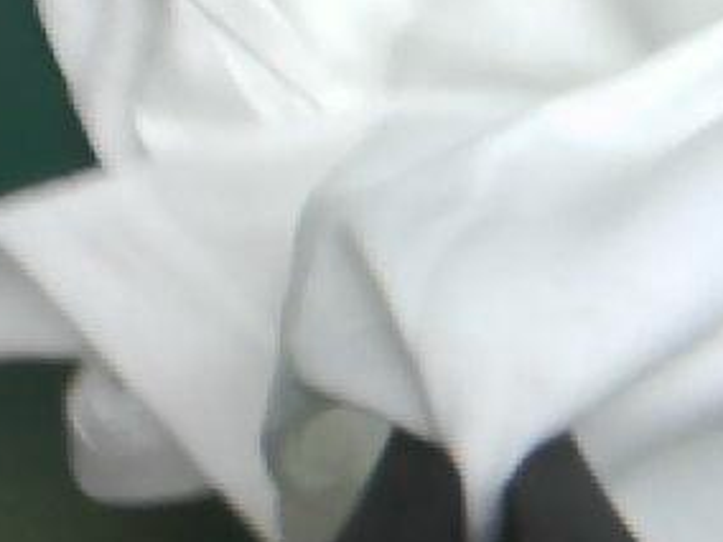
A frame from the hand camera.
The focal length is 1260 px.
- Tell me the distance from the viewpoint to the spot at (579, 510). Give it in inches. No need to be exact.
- Its depth is about 4in.
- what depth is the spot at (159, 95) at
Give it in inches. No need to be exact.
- Around 9in.
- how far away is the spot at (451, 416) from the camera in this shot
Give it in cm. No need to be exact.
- Approximately 11cm.
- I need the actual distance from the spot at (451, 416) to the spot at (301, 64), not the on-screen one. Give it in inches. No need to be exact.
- Looks like 5in.
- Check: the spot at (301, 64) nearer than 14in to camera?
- Yes
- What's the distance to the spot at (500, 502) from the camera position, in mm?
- It's about 102mm away.
